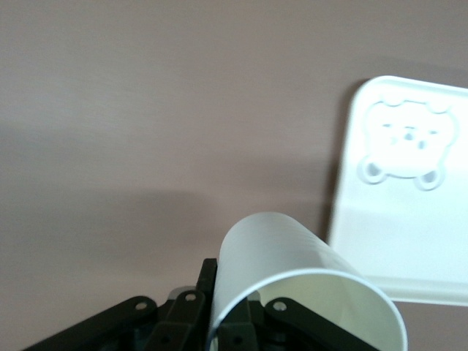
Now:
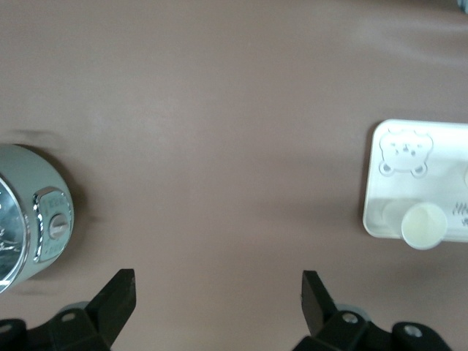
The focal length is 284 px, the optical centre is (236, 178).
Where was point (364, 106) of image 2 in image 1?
[337, 48]
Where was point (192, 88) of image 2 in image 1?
out of view
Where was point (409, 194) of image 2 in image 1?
[409, 219]
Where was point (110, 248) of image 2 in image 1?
out of view
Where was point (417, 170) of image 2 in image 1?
[425, 177]
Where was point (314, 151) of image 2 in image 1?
[239, 131]
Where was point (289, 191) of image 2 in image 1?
[186, 208]
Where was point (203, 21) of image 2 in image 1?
out of view
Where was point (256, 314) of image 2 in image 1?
out of view
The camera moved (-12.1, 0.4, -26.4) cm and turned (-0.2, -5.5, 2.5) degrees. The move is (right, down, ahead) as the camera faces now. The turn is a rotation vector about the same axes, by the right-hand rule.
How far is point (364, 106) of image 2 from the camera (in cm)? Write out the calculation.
In image 1: (337, 48)
Lens distortion: small
Corrected for the turn = (337, 48) rotated by (0.2, 5.5, -2.5) degrees = (363, 37)
Parallax in y = 37 - 106 = -69 px
Pixels from centre = 37 - 178 = -141 px
Depth = (focal length × move down - pixels from centre × move ahead) / parallax = (284 × 0.4 - (-141) × (-26.4)) / (-69) = (113.6 - 3722.4) / (-69) = -3608.8 / (-69) = 52.3 cm
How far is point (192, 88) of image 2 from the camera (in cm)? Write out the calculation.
In image 1: out of view, so can't triangulate
Estimated depth ≈ 51.5 cm
